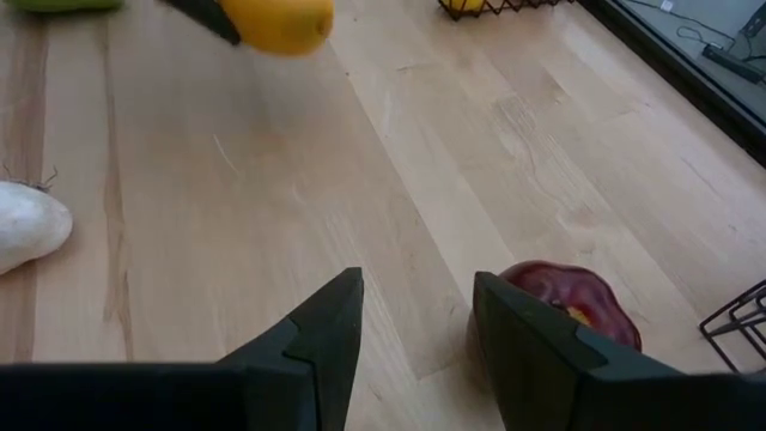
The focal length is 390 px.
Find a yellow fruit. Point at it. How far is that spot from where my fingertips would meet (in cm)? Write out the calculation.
Where the fingertips would meet: at (423, 283), depth ≈ 10.9 cm
Yellow fruit: at (283, 25), depth ≈ 23.2 cm
Ahead = object depth − fingertip depth = 23.2 − 10.9 = 12.3 cm
Right of the fingertips ≈ -7.2 cm
Down from the fingertips ≈ -13.4 cm
Straight-line distance = √(ahead² + right² + down²) = √(12.3² + (-7.2)² + (-13.4)²) = 19.6 cm
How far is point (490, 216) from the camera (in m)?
0.276
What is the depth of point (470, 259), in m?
0.256
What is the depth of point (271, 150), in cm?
29.1
